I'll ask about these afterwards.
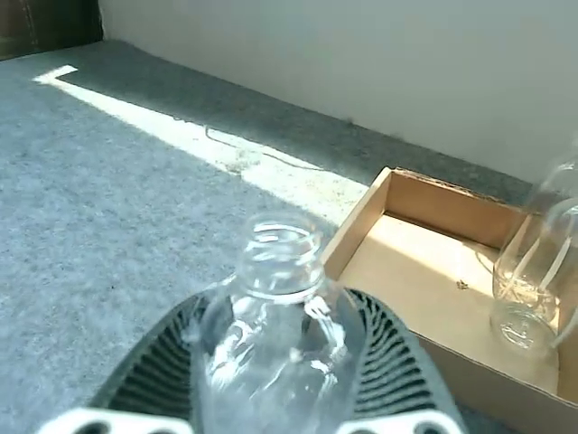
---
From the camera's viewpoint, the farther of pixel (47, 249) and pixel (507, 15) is pixel (507, 15).
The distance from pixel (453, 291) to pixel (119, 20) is 64.5 cm.
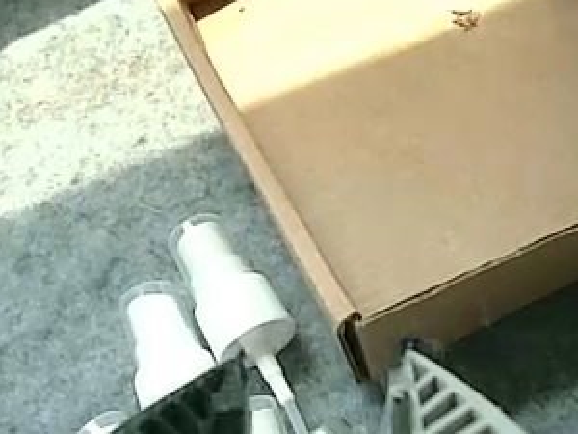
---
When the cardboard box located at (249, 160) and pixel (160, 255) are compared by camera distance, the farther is pixel (160, 255).
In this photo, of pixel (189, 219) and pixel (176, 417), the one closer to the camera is pixel (176, 417).
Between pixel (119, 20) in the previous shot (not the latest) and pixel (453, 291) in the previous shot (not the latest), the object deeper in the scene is pixel (119, 20) in the previous shot (not the latest).
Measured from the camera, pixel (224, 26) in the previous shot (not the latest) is 53.7 cm away.
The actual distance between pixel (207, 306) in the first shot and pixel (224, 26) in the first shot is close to 51.4 cm.
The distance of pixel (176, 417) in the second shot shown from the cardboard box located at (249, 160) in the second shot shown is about 10.3 cm.
